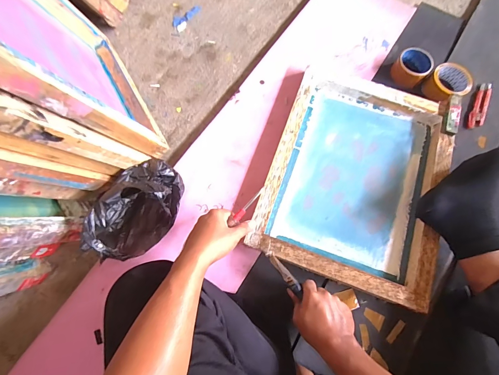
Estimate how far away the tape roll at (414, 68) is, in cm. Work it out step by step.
Endpoints: (424, 50), (398, 86)
Actual size ≈ 11.4 cm
Apparent size = sqrt((424 - 398)^2 + (86 - 50)^2) = 44 px
Focal length ≈ 280 px
Depth = focal length * actual size / apparent size = 280 * 11.4 / 44 = 72.5 cm
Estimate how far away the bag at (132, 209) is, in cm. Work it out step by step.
Endpoints: (170, 167), (101, 261)
Actual size ≈ 23.3 cm
Apparent size = sqrt((170 - 101)^2 + (261 - 167)^2) = 117 px
Depth = focal length * actual size / apparent size = 280 * 23.3 / 117 = 55.8 cm
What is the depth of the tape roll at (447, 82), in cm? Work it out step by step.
Endpoints: (422, 85), (473, 85)
Actual size ≈ 12.8 cm
Apparent size = 473 - 422 = 51 px
Depth = focal length * actual size / apparent size = 280 * 12.8 / 51 = 70.3 cm
